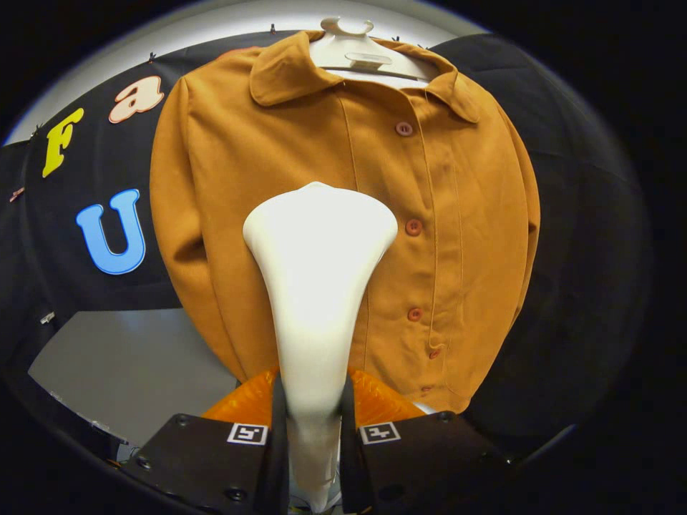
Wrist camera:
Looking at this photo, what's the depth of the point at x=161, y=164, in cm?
15.3 centimetres
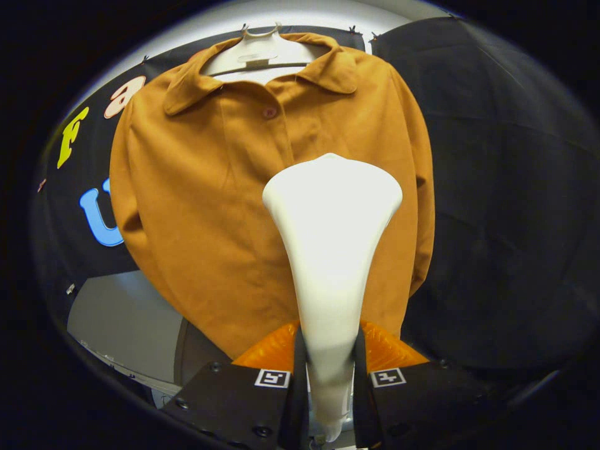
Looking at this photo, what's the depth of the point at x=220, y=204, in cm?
22.7 centimetres
